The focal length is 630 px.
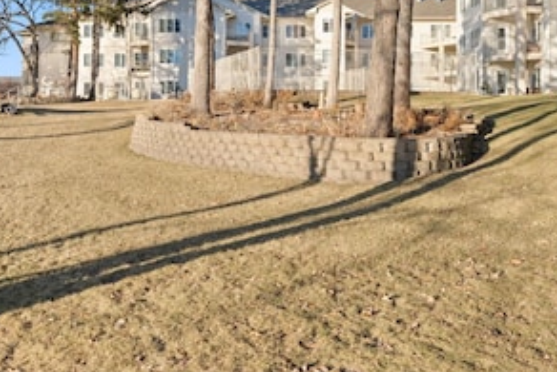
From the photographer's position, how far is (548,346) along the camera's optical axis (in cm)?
487

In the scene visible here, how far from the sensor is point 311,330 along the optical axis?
204 inches

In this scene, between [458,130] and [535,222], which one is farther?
[458,130]

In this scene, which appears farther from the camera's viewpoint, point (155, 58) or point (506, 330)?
point (155, 58)

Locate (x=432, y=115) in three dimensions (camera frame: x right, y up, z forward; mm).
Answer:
(3538, 1658, 14343)

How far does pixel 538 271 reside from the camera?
20.9 feet

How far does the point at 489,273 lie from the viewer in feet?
21.0

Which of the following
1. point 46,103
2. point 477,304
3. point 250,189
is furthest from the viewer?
point 46,103

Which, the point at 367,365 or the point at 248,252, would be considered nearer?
the point at 367,365

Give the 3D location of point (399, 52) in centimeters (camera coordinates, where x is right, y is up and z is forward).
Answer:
(302, 336, 1534)

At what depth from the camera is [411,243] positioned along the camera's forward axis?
7.44m

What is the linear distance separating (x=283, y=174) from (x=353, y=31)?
39.5 meters

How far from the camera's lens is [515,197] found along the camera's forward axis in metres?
9.13

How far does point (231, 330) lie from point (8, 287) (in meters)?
2.52

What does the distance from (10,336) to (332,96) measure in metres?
15.3

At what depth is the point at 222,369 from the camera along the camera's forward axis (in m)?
4.59

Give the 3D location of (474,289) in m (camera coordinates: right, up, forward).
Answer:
(1.82, -0.94, 6.00)

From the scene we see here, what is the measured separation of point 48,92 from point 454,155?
153ft

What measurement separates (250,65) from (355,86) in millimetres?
8867

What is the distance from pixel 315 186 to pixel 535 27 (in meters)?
29.2

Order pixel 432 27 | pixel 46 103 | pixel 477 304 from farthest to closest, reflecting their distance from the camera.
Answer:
pixel 432 27 > pixel 46 103 > pixel 477 304

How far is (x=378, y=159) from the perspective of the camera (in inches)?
427

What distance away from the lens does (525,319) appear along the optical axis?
5.35 m
